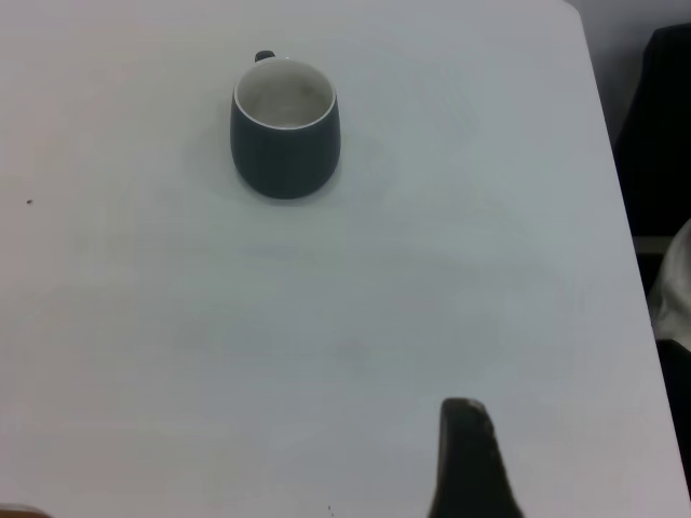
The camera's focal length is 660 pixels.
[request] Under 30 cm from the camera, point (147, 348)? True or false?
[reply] False.
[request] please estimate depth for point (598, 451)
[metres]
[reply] Somewhere near 0.481 m.
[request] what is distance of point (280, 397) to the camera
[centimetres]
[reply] Close to 48.7 cm.
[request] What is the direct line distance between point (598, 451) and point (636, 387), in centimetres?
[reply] It's about 6.4 cm.
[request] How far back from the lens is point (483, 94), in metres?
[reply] Somewhere near 0.665 m.
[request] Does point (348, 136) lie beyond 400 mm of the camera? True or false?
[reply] True.
